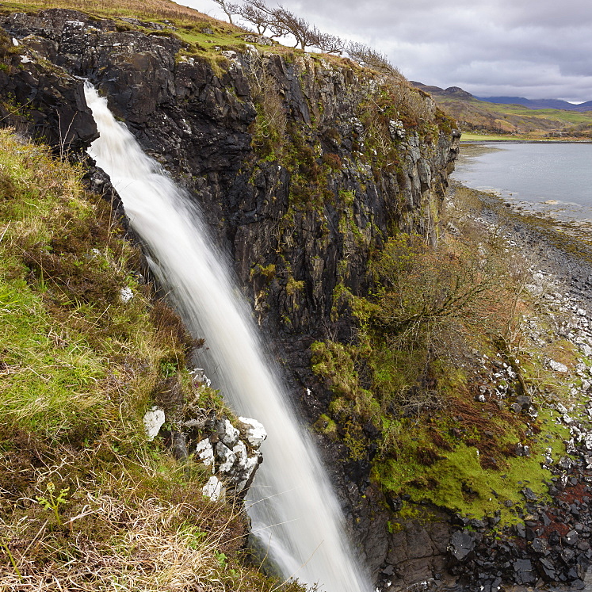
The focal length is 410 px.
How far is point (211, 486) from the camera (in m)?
5.88
